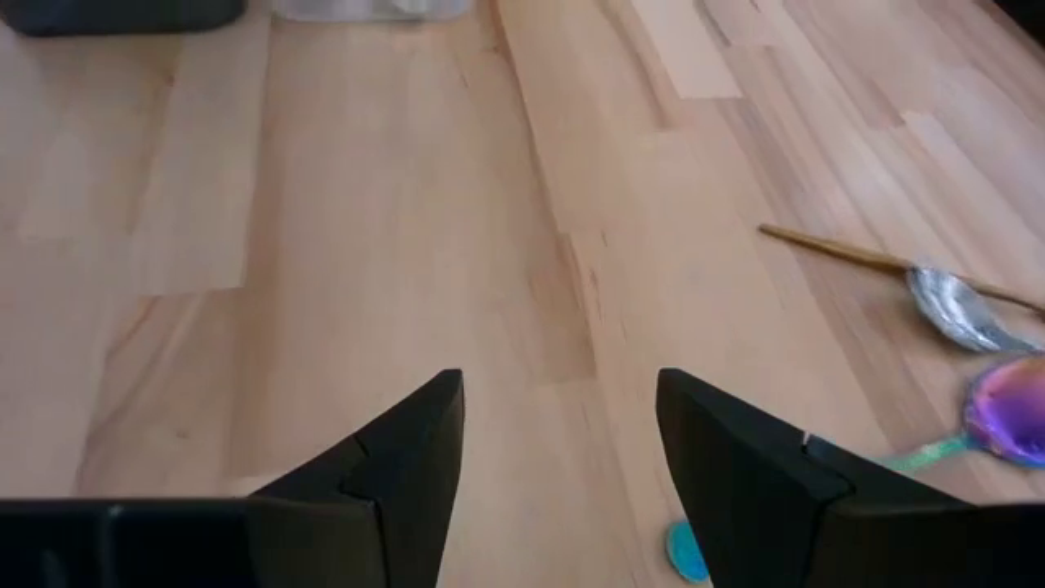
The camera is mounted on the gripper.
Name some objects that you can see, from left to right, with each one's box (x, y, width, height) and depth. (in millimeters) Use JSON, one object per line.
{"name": "wooden stick", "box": [758, 224, 287, 91], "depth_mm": 259}
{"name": "iridescent metal spoon", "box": [759, 225, 286, 128], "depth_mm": 235}
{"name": "iridescent metal spoon", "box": [882, 354, 163, 118], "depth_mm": 209}
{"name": "silver metal spoon", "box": [906, 266, 137, 87], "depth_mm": 235}

